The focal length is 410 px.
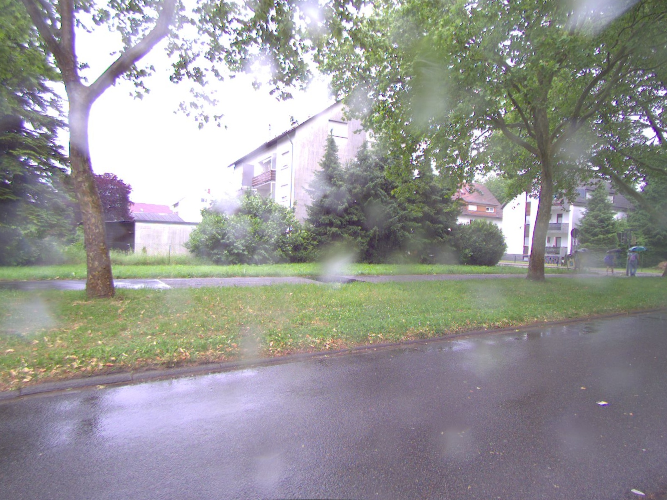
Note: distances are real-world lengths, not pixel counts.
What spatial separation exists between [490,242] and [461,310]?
28692mm

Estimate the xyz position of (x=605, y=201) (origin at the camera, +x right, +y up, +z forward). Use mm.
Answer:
(30342, 5229, 47391)

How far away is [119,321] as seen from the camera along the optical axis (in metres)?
6.06

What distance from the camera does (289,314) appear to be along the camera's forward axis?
7.27m

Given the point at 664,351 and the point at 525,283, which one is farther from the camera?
the point at 525,283

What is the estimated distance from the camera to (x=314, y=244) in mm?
29800

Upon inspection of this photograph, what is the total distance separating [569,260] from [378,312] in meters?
24.2

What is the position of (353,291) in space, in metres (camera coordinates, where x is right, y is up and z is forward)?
(0.51, -1.02, 10.58)

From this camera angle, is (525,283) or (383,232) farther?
(383,232)

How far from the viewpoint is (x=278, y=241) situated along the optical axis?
26.1m

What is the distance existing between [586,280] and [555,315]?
954 cm

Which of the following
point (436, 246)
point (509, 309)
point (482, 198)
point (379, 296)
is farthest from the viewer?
point (482, 198)

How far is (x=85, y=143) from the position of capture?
299 inches

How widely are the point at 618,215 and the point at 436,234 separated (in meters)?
30.1

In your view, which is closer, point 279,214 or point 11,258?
point 11,258

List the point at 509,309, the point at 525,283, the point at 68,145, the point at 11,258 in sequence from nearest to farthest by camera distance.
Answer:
the point at 68,145 < the point at 509,309 < the point at 525,283 < the point at 11,258

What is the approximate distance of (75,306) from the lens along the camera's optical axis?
697 cm

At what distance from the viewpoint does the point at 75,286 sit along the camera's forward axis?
8.67 m

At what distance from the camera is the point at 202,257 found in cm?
2347

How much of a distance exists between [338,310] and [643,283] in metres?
16.0

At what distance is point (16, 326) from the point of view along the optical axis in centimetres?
560

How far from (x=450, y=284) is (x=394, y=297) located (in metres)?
3.42

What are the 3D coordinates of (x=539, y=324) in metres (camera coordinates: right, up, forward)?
(4.35, -1.52, 8.88)
